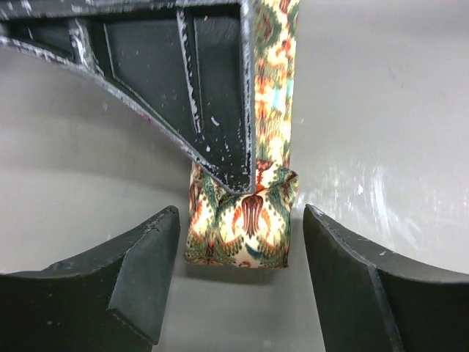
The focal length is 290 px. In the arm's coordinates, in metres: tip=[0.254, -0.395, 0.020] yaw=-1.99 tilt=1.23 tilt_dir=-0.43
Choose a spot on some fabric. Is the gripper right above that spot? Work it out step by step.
Fabric: at (242, 231)
Going straight down, the gripper lands at: (240, 213)
Gap right in the picture ≈ 0.001 m
Gap up in the picture ≈ -0.014 m
Picture right, in the arm's axes = (cos(yaw), sin(yaw)) = (cos(-1.99), sin(-1.99)) = (-0.407, -0.913)
Picture up, in the arm's axes = (-sin(yaw), cos(yaw)) = (0.913, -0.407)
Move = gap right × picture right + gap up × picture up = 0.001 × (-0.407, -0.913) + (-0.014) × (0.913, -0.407) = (-0.013, 0.005) m
New position = tip + move = (0.254, -0.395) + (-0.013, 0.005) = (0.241, -0.390) m
Distance to move = √((-0.013)² + 0.005²) = 0.014 m
Lined up (within 0.02 m)? 0.014 < 0.02, so yes
